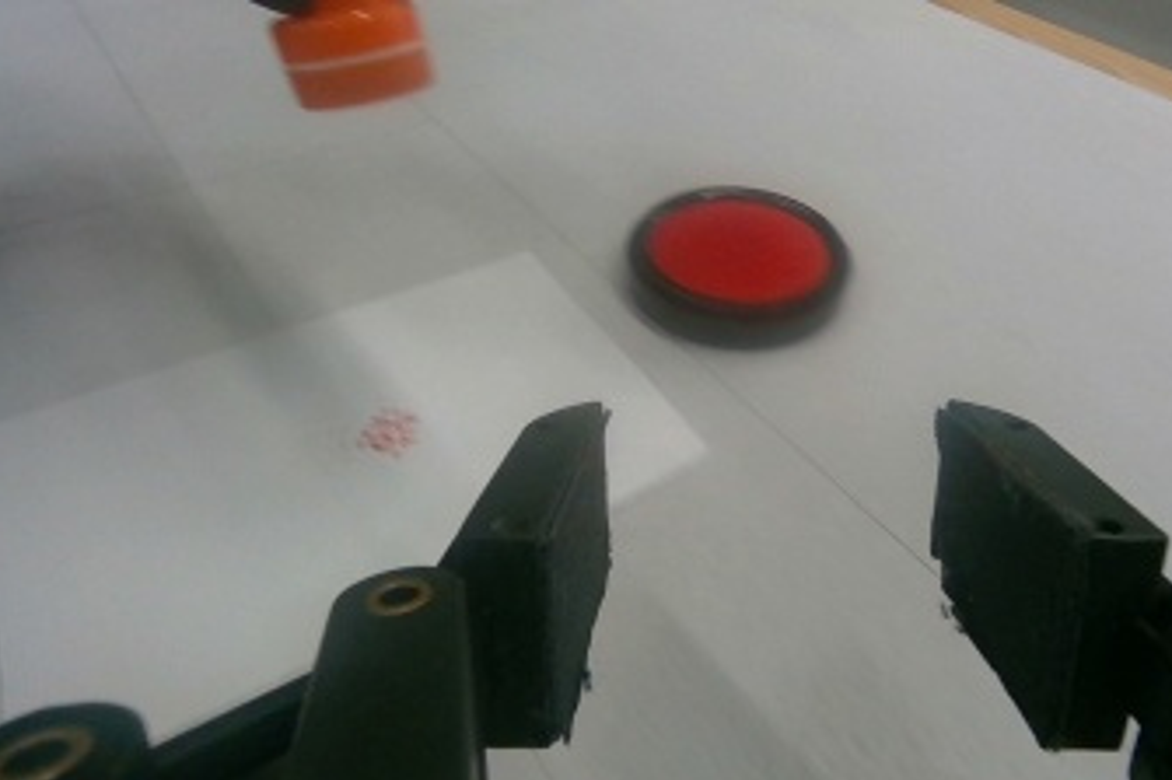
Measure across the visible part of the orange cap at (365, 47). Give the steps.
True size ≈ 2.3 cm
Edges: (286, 63), (420, 36)
Size in the image = √((420 - 286)² + (63 - 36)²) = 137 px
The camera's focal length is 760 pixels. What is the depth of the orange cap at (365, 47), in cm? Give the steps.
Distance = focal length · true size / size in the image = 760 · 2.3 / 137 = 12.8 cm
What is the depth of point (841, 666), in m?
0.156
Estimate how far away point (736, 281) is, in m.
0.222
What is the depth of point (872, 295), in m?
0.242
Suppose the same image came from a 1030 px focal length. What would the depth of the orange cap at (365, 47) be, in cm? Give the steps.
Distance = focal length · true size / size in the image = 1030 · 2.3 / 137 = 17.3 cm
